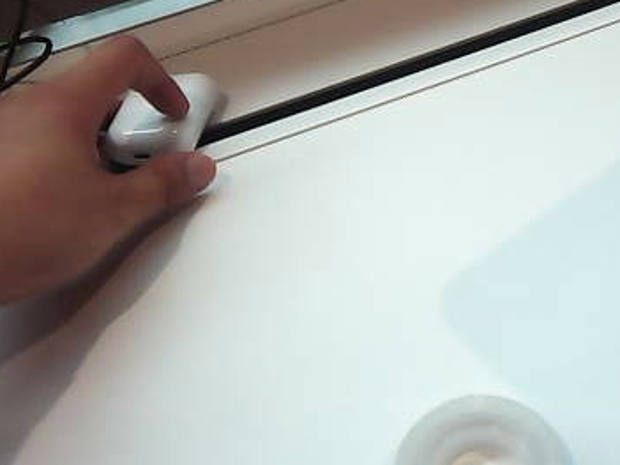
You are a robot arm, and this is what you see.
What's the distance to the earphone case @ [158, 121] from the camera position, in centimetres? Just the number.
Answer: 36.9
How far from the camera would you say the spot at [101, 55] is, in centimetres? Just the number.
Answer: 32.3
Which one is more distant from the lens: the spot at [279, 115] or the spot at [16, 197]?
Answer: spot at [279, 115]
